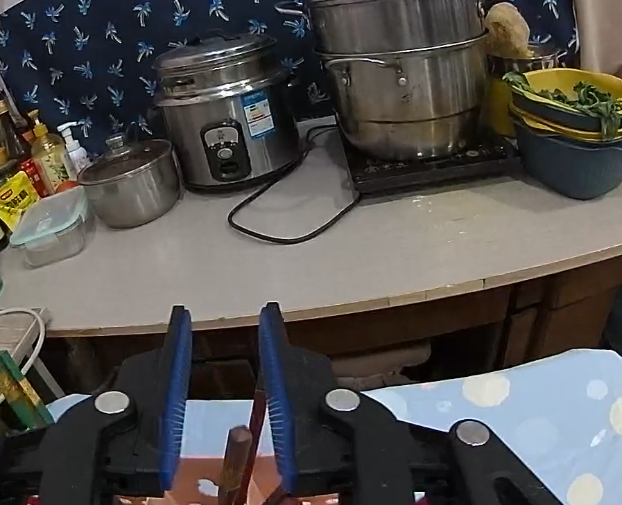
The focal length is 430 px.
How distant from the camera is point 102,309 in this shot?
0.532m

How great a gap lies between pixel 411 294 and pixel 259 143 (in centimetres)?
38.4

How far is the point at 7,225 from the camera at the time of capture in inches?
28.82

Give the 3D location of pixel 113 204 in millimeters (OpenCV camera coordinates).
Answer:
(-343, -81, 691)

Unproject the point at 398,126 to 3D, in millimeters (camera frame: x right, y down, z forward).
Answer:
(133, -180, 604)

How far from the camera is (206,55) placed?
0.627 m

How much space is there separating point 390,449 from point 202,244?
59.2 centimetres

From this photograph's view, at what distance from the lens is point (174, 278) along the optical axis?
570mm

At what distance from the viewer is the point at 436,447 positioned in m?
0.077

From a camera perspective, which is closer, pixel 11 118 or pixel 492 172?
pixel 492 172

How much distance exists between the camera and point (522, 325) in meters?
0.701

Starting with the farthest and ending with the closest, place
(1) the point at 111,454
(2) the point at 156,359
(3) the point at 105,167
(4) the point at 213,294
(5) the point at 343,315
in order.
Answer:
(3) the point at 105,167 > (5) the point at 343,315 > (4) the point at 213,294 > (2) the point at 156,359 > (1) the point at 111,454

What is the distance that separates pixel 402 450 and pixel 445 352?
865 millimetres

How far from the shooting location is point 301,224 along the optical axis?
63.4 cm

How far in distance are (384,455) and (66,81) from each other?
1131mm

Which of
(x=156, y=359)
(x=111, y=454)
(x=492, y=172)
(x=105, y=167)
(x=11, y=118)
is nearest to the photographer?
(x=111, y=454)

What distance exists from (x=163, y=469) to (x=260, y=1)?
0.928 m

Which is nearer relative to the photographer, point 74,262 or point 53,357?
point 53,357

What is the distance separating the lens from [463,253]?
0.513 meters

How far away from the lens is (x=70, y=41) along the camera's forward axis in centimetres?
82.2

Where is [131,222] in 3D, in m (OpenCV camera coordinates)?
(-0.318, -0.052, 0.717)

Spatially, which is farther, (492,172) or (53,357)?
(492,172)

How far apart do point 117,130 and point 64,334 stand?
67.9 centimetres
